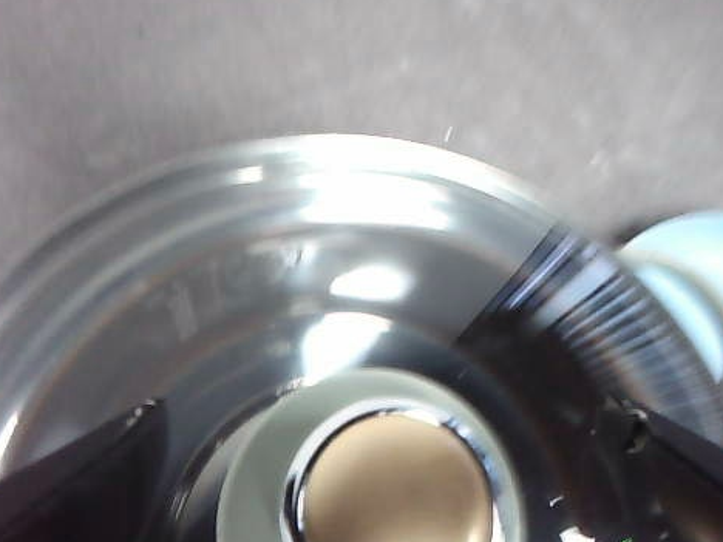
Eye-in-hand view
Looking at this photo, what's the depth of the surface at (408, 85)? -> ~0.426 m.
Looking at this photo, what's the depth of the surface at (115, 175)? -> ~0.377 m.
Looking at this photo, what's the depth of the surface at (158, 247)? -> ~0.231 m.
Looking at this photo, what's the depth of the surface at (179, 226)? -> ~0.233 m.
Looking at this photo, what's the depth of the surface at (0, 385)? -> ~0.205 m.
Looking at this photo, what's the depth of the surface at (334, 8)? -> ~0.443 m.
